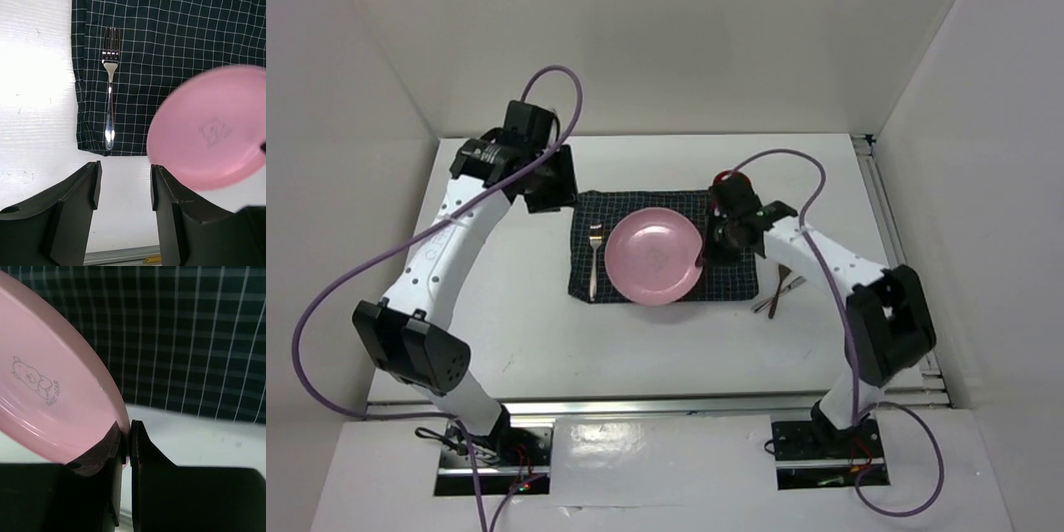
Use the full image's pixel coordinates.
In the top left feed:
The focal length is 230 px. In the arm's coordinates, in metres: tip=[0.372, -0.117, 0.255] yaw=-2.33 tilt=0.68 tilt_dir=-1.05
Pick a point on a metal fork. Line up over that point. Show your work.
Metal fork: pixel (110, 87)
Going straight down, the gripper lands at: (96, 119)
Offset right in the picture ≈ 0.023 m
Offset up in the picture ≈ 0.050 m
Picture right, in the arm's axes = (cos(yaw), sin(yaw)) = (cos(-2.33), sin(-2.33)) = (-0.688, -0.725)
Picture up, in the arm's axes = (-sin(yaw), cos(yaw)) = (0.725, -0.688)
Move = offset right * picture right + offset up * picture up = 0.023 * (-0.688, -0.725) + 0.050 * (0.725, -0.688) = (0.020, -0.051) m
Target = tip + move = (0.372, -0.117) + (0.020, -0.051) = (0.392, -0.168) m
Length of the move = sqrt(0.020^2 + (-0.051)^2) = 0.055 m
Lined up before moving (within 0.02 m)? 0.055 >= 0.02, so no
